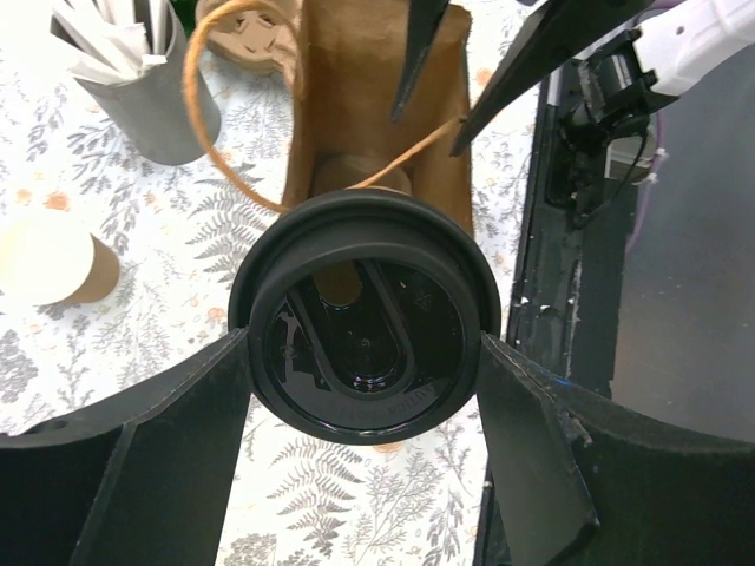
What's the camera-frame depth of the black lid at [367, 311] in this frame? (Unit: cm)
About 14.1 centimeters.
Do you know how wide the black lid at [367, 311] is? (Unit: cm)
About 7.8 centimeters.
